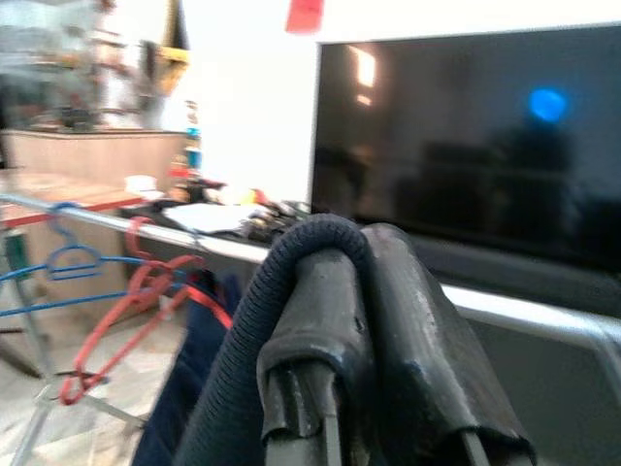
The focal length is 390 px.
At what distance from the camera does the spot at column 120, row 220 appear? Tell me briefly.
Maybe 61.3 centimeters.
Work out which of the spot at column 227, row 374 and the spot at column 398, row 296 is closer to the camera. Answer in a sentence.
The spot at column 398, row 296 is closer to the camera.
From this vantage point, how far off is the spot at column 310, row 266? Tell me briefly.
Roughly 7.9 centimeters.
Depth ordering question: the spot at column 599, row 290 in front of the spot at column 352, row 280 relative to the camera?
No
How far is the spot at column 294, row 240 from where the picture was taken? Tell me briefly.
8.2 centimeters, roughly.
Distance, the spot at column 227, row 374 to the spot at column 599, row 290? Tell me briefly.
Roughly 96.9 centimeters.
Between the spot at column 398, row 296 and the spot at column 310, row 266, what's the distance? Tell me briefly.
Roughly 1.9 centimeters.
